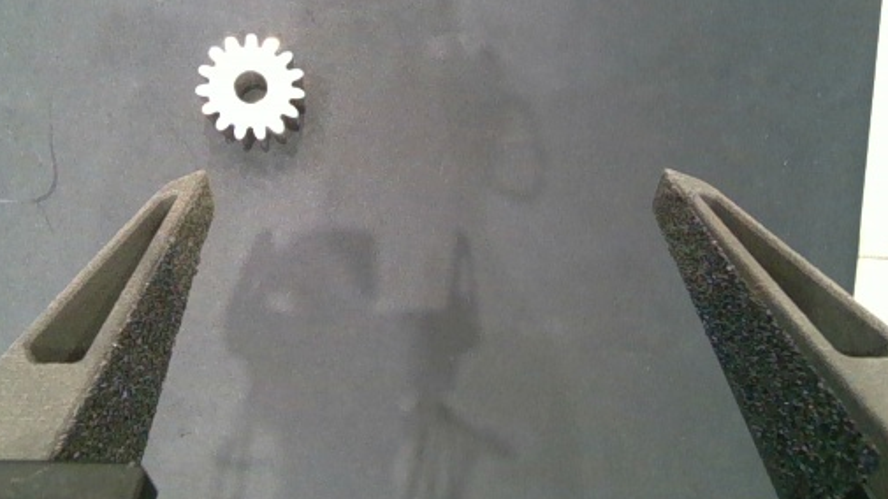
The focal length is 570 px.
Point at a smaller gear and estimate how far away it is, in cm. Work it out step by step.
Position in the image: (250, 90)
Endpoints: (197, 86), (298, 86)
Size in the image = 298 - 197 = 101 px
Actual size ≈ 4.6 cm
Distance from the camera = focal length * actual size / size in the image = 570 * 4.6 / 101 = 26.0 cm
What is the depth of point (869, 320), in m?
0.082
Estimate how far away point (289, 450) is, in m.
0.297
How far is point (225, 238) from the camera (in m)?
0.295
